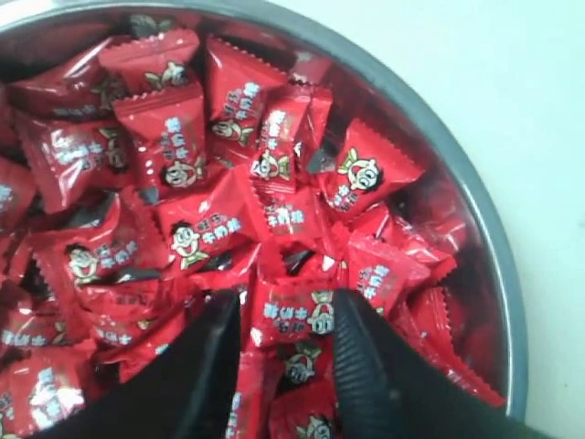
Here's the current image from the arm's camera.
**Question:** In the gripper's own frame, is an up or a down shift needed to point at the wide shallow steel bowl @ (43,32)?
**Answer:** up

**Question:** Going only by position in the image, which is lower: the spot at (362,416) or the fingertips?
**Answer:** the spot at (362,416)

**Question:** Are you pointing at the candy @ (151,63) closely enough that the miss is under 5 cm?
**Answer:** nope

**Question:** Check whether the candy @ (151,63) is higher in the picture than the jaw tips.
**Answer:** yep

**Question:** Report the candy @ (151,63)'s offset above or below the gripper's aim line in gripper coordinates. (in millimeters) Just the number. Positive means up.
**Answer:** 62

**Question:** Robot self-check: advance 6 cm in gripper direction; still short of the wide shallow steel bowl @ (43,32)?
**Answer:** nope

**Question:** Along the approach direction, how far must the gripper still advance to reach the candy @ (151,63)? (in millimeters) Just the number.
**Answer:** 45

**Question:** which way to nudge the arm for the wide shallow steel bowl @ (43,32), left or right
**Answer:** left

